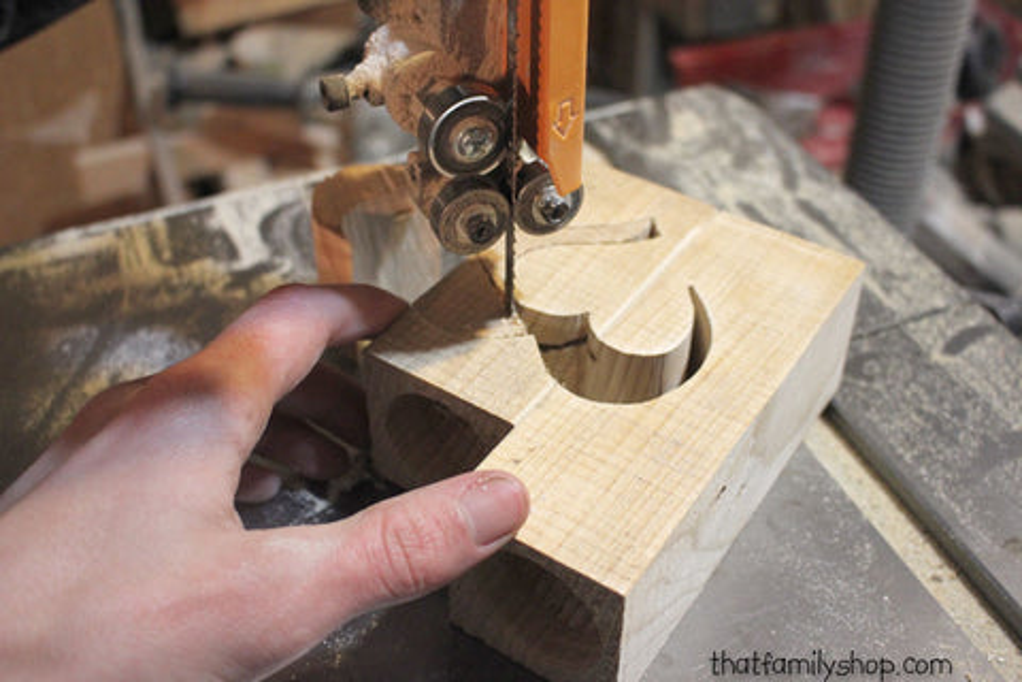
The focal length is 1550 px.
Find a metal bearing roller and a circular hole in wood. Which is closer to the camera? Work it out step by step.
Metal bearing roller: at (463, 133), depth ≈ 37.2 cm
Circular hole in wood: at (431, 442), depth ≈ 43.4 cm
Depths: 37.2 < 43.4
Closer to the camera: metal bearing roller
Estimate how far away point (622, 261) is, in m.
0.439
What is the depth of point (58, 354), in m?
0.487
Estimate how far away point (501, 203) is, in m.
0.391
